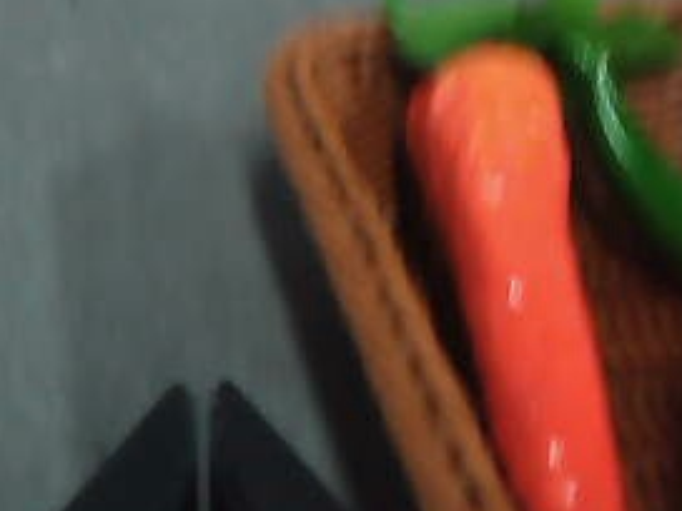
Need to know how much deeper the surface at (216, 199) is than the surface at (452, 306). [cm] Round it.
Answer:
~6 centimeters
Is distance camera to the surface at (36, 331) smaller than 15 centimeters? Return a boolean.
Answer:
False
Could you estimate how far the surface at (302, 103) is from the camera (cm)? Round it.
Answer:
~29 centimeters
